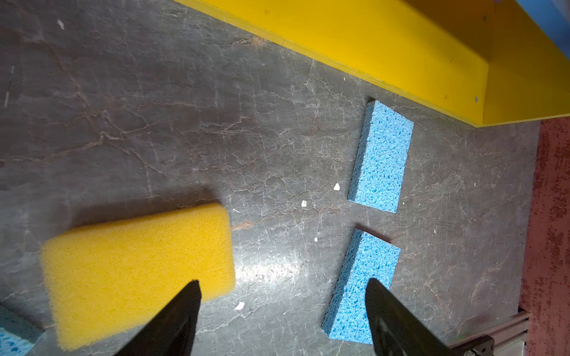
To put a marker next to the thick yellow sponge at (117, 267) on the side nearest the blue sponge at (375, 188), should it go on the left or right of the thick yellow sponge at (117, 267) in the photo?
right
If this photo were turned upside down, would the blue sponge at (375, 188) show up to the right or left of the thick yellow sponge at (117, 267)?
left
